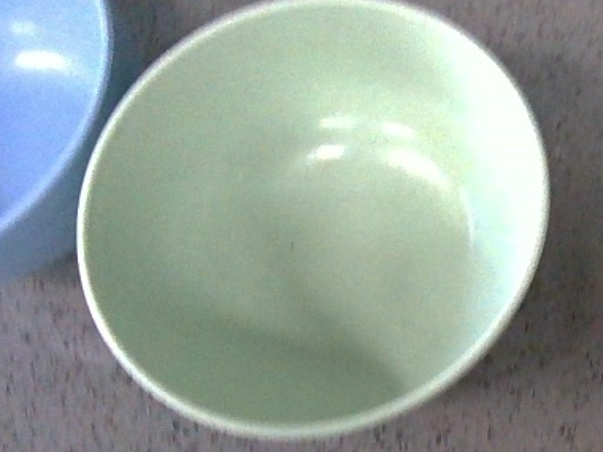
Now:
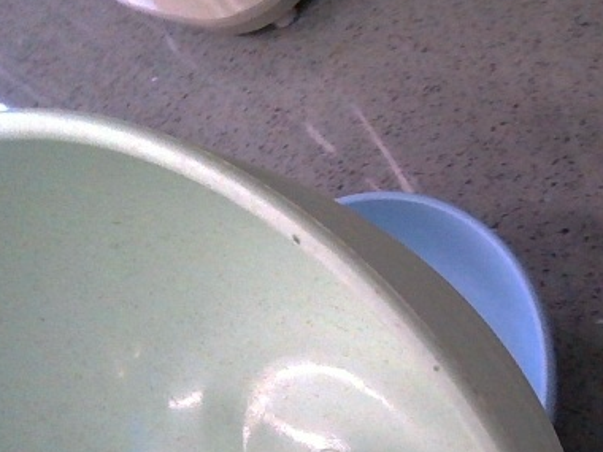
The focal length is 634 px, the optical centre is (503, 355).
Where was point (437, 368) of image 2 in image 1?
moved
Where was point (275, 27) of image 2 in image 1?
out of view
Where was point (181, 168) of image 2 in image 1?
moved
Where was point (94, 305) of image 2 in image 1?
out of view
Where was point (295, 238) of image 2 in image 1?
moved
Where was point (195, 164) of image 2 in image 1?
moved
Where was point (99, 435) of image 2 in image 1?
out of view
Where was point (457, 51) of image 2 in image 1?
out of view
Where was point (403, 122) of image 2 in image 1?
out of view
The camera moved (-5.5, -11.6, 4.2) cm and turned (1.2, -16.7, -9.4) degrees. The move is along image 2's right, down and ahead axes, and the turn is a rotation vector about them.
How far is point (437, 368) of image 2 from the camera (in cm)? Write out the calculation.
Match in image 1: it moved, so can't triangulate
Depth ≈ 6.2 cm
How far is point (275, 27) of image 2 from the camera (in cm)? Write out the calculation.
Match in image 1: out of view, so can't triangulate
Depth ≈ 33.6 cm
